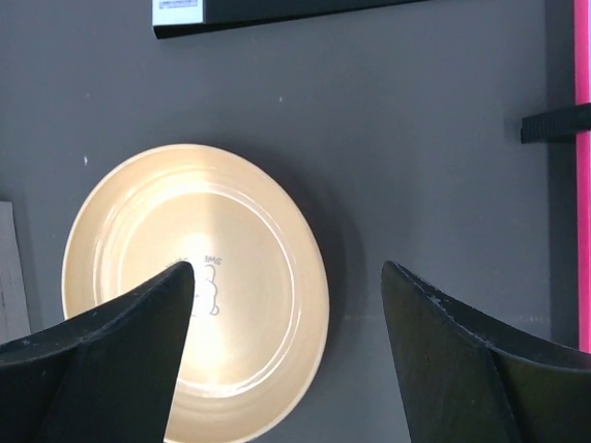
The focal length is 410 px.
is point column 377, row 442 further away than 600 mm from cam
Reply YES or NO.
NO

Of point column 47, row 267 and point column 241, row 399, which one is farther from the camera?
Point column 47, row 267

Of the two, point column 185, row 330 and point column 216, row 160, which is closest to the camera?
Point column 185, row 330

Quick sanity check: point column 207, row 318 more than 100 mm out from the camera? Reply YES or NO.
YES

